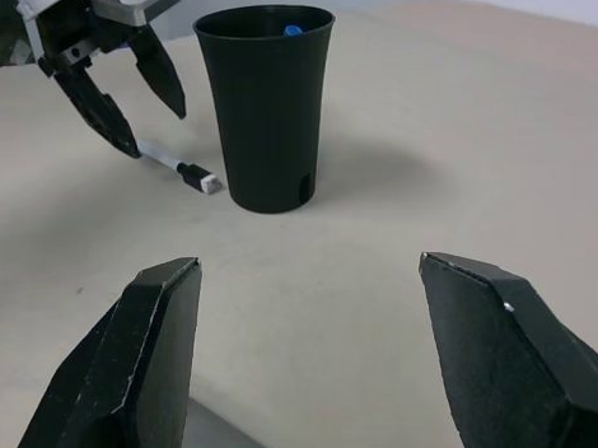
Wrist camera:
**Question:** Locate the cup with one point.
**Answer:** <266, 105>

